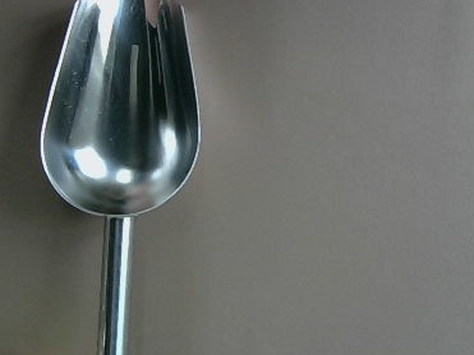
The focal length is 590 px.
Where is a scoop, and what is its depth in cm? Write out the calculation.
Location: (122, 125)
Opposite edges: (43, 163), (171, 195)
Apparent size = √((171 − 43)² + (195 − 163)²) = 132 px
Physical size ≈ 8.0 cm
Depth = focal length × physical size / apparent size = 590 × 8.0 / 132 = 35.8 cm
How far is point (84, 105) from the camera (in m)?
0.380
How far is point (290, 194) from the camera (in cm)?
40.2
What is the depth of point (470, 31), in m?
0.395
